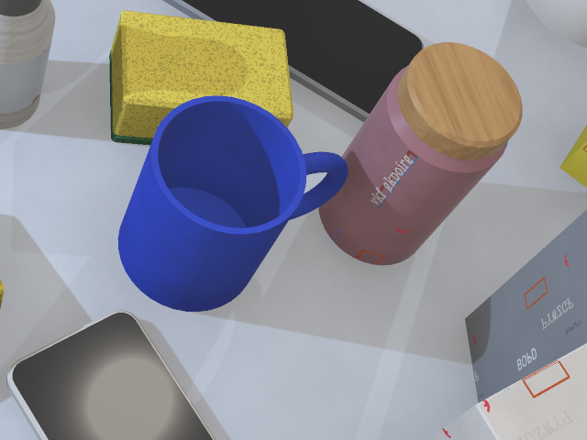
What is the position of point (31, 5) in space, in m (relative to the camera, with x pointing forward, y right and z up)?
(0.491, -0.117, 0.096)

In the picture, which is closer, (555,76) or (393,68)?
(393,68)

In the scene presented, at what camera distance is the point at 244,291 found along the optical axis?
0.56 m

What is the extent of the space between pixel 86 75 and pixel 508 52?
0.886ft

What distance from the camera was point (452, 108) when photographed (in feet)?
1.61

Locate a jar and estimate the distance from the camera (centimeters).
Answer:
(422, 151), 49.6 centimeters

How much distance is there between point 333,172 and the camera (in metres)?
0.53

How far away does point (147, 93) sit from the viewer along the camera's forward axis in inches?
21.53

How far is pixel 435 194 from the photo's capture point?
51.7cm

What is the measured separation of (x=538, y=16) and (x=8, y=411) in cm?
42.5

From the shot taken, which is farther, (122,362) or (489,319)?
(489,319)

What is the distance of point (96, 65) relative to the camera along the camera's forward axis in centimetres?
59.3

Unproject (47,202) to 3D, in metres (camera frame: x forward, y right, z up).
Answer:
(0.546, -0.122, 0.009)

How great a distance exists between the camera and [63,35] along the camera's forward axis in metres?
0.60

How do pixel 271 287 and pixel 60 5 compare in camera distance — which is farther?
pixel 60 5

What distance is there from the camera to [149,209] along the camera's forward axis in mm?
489

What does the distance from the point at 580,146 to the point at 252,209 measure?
0.692ft

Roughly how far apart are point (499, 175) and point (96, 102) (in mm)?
236
